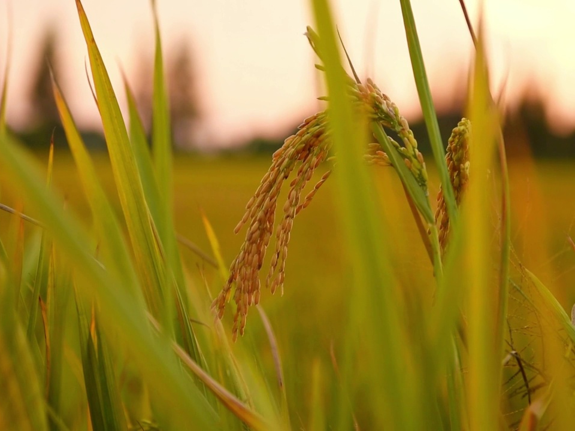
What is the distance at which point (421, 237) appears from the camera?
58cm

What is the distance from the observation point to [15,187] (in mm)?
285

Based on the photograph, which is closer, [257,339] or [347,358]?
[347,358]

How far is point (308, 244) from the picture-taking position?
194 inches

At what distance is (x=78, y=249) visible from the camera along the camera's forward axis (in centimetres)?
27

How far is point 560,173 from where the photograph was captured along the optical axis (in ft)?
60.2

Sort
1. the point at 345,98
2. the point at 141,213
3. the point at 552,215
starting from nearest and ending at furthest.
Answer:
the point at 345,98
the point at 141,213
the point at 552,215

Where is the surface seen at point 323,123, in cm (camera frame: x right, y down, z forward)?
(3, -8, 47)

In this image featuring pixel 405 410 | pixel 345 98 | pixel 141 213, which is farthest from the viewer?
pixel 141 213

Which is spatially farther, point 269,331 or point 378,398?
point 269,331

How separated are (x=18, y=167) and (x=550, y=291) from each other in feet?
1.76

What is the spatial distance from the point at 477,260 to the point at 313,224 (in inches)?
237

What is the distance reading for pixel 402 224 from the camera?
0.60 metres

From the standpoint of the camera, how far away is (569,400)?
17.3 inches

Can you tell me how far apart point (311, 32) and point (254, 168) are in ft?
77.4

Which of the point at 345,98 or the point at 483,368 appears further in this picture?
the point at 483,368

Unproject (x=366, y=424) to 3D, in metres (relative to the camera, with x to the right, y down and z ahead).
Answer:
(0.16, 0.41, 1.06)

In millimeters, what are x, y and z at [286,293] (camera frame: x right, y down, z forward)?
(-4, 329, 2277)

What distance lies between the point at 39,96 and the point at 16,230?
36.9 meters

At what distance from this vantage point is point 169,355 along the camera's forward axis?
0.32 m

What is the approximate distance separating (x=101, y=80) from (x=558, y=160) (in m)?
24.9

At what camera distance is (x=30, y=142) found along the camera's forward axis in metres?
26.4

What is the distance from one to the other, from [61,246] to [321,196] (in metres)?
8.35
